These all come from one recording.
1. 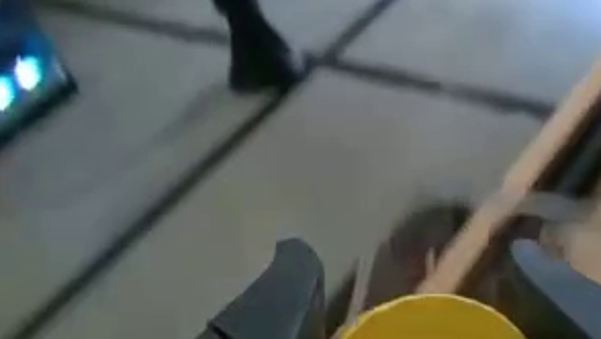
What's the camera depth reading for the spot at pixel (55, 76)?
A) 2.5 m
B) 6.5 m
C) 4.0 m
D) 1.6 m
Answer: A) 2.5 m
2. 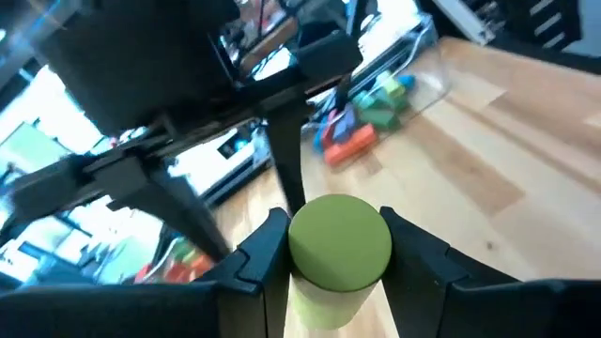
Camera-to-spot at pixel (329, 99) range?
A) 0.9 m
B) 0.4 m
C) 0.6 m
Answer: C) 0.6 m
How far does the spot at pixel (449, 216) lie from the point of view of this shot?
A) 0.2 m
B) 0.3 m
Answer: B) 0.3 m
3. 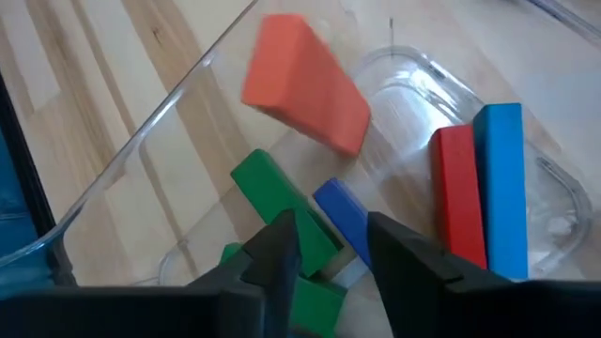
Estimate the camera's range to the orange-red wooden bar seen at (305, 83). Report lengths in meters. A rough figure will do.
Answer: 0.1 m.
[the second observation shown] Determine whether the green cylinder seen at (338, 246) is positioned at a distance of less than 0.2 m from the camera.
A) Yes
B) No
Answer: A) Yes
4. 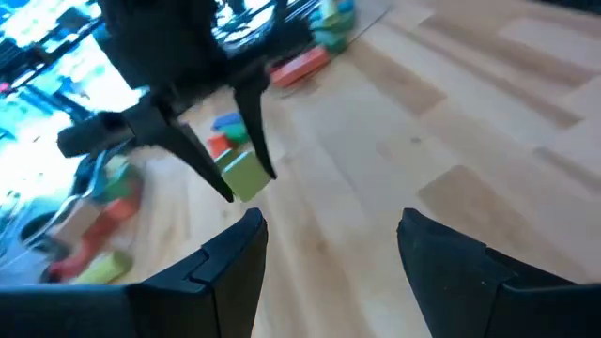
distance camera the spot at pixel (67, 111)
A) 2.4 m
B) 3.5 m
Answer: B) 3.5 m
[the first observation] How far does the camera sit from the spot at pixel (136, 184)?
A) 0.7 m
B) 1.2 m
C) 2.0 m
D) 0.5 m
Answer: C) 2.0 m
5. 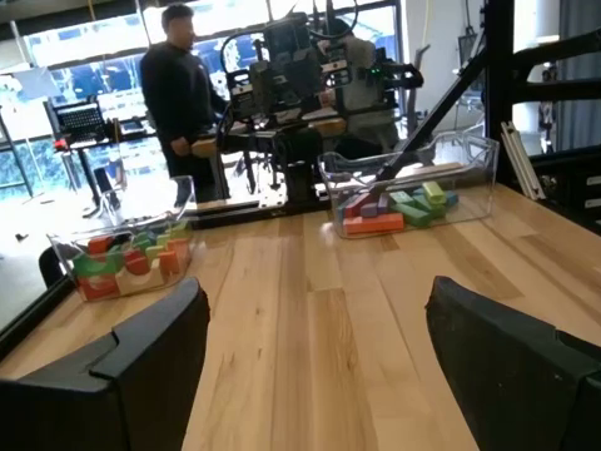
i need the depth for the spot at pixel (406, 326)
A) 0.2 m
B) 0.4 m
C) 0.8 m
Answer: B) 0.4 m
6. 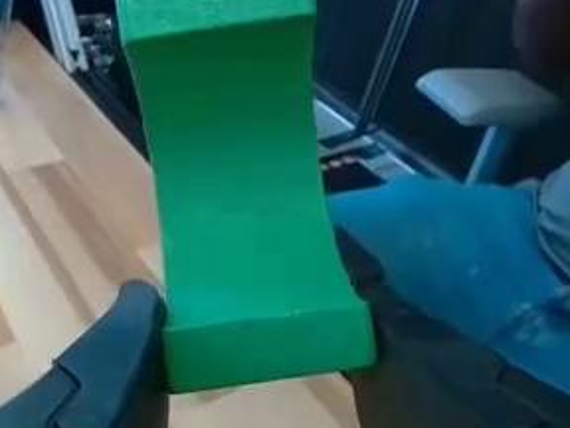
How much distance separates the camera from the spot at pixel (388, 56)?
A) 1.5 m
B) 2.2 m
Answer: B) 2.2 m
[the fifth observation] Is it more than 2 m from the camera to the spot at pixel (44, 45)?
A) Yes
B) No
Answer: A) Yes
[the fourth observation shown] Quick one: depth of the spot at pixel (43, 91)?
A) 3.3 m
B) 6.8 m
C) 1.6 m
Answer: A) 3.3 m
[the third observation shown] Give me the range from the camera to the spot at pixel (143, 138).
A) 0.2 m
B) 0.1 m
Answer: A) 0.2 m
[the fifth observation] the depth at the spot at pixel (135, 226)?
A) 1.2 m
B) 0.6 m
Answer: B) 0.6 m
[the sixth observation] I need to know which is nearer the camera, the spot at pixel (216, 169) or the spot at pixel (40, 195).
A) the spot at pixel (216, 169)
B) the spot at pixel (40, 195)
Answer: A) the spot at pixel (216, 169)
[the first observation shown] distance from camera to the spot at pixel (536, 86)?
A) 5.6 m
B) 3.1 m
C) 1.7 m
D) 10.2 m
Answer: C) 1.7 m
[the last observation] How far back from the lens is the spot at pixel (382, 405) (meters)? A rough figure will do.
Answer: 0.1 m.
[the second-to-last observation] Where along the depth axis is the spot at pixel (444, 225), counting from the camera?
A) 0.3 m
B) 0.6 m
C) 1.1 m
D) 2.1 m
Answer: B) 0.6 m
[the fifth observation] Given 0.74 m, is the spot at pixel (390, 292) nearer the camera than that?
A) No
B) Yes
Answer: B) Yes
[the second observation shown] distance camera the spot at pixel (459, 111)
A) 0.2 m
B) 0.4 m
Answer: B) 0.4 m
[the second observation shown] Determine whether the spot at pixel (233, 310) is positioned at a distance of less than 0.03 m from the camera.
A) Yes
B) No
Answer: B) No
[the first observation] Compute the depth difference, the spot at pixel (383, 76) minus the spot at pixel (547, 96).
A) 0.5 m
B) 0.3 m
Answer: B) 0.3 m
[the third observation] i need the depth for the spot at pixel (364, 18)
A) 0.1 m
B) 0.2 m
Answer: B) 0.2 m
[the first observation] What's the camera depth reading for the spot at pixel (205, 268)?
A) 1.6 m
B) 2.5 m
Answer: A) 1.6 m
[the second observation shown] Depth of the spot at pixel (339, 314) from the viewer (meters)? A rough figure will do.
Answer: 0.1 m.
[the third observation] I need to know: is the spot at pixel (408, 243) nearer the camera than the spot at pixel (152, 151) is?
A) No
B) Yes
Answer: B) Yes
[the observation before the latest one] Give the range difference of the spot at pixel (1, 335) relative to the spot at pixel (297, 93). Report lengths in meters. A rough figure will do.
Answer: -0.1 m.
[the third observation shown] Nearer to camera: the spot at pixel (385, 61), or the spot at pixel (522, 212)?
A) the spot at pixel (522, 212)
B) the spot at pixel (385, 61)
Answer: A) the spot at pixel (522, 212)
